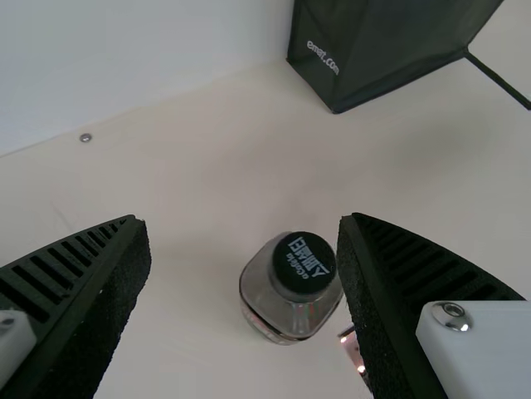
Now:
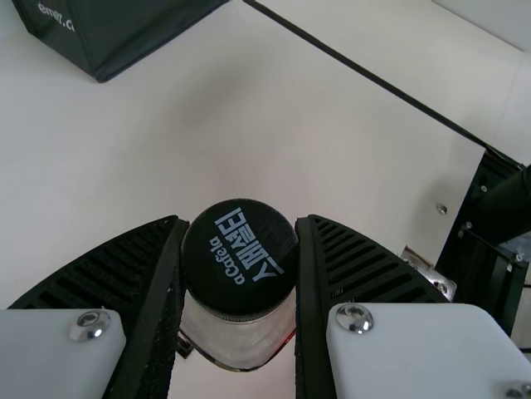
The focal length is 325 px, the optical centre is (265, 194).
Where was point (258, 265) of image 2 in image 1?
moved
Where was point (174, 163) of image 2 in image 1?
[388, 205]
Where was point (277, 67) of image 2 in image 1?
[500, 137]
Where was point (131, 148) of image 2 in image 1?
[352, 180]
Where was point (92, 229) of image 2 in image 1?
hidden
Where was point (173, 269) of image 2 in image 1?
on the gripper
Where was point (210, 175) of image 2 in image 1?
[419, 228]
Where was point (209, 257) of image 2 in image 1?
on the gripper
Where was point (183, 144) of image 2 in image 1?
[398, 190]
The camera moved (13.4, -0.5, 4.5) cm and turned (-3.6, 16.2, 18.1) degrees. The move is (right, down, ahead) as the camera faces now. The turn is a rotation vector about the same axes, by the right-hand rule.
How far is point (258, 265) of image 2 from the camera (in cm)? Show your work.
Same point in image 1: it moved, so can't triangulate
Estimated depth ~ 10.5 cm
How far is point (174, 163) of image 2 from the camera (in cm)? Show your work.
Same point in image 1: (388, 205)
Lens distortion: small
With the camera's turn undone = (388, 205) rotated by (3.6, -16.2, -18.1) degrees = (287, 162)
Shift in x = 287 - 174 = 113 px
Pixels from centre = 287 - 265 = 22 px
Depth = (focal length * move right - pixels from centre * move ahead) / shift = (325 * 13.4 - 22 * 4.5) / 113 = (4355 - 99) / 113 = 4256 / 113 = 37.7 cm
